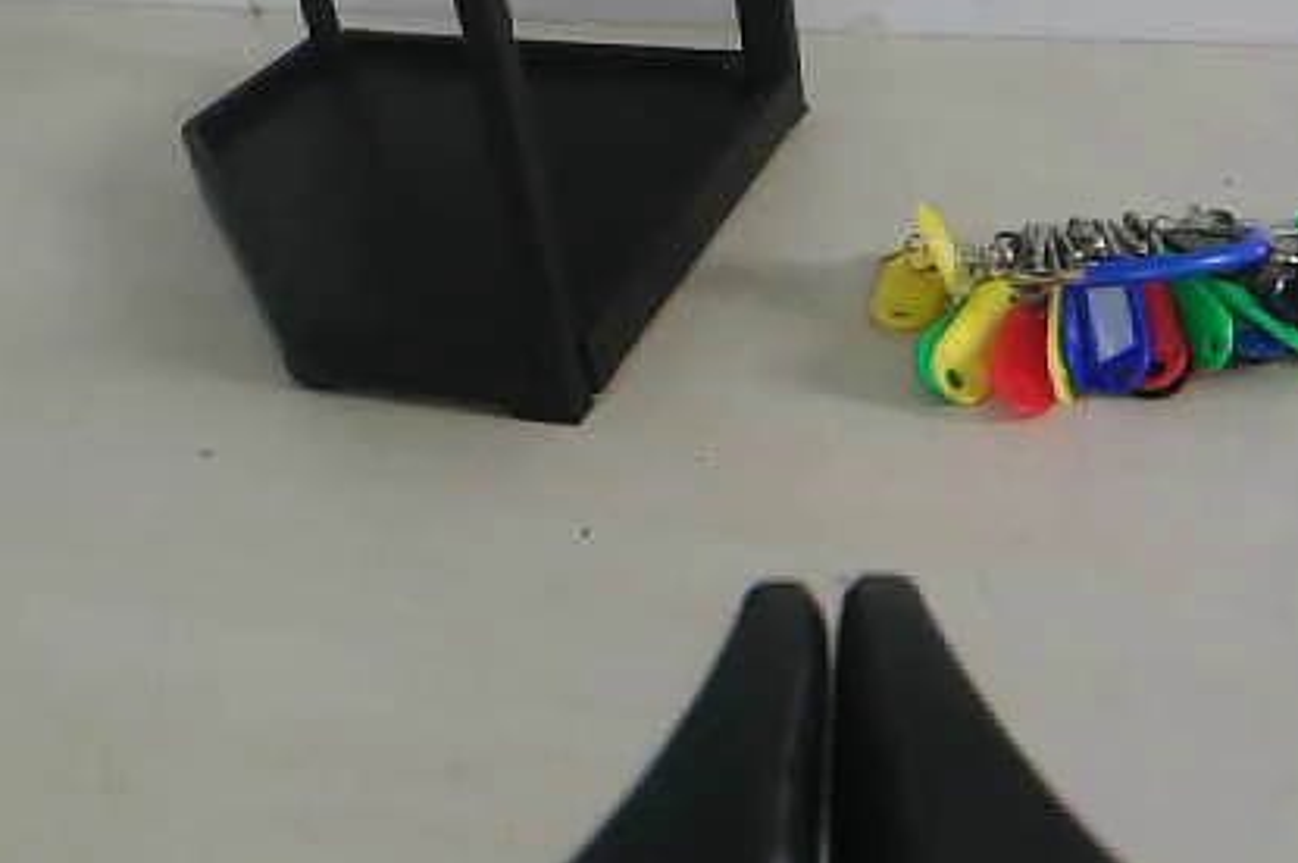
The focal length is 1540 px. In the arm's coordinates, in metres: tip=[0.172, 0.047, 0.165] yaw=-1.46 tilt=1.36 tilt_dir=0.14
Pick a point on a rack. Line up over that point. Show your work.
Rack: at (473, 64)
Where the gripper would land: below the picture
Error right in the picture ≈ -0.105 m
Error up in the picture ≈ 0.298 m
Picture right, in the arm's axes = (cos(yaw), sin(yaw)) = (cos(-1.46), sin(-1.46)) = (0.111, -0.994)
Picture up, in the arm's axes = (-sin(yaw), cos(yaw)) = (0.994, 0.111)
Move = error right · picture right + error up · picture up = -0.105 · (0.111, -0.994) + 0.298 · (0.994, 0.111) = (0.285, 0.137) m
New position = tip + move = (0.172, 0.047) + (0.285, 0.137) = (0.457, 0.184) m
Length of the move = √(0.285² + 0.137²) = 0.316 m
Lined up before the move (within 0.02 m)? 0.316 ≥ 0.02, so no
